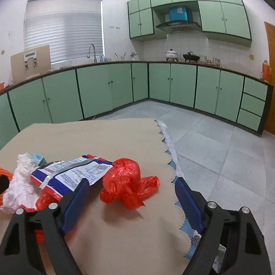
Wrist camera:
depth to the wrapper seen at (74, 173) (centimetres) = 16
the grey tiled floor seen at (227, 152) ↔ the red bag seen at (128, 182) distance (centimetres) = 125
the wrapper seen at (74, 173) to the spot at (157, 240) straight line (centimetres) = 14
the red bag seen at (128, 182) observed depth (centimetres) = 15
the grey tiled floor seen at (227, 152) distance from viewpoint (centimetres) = 104
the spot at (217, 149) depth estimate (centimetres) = 108
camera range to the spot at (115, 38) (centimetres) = 199
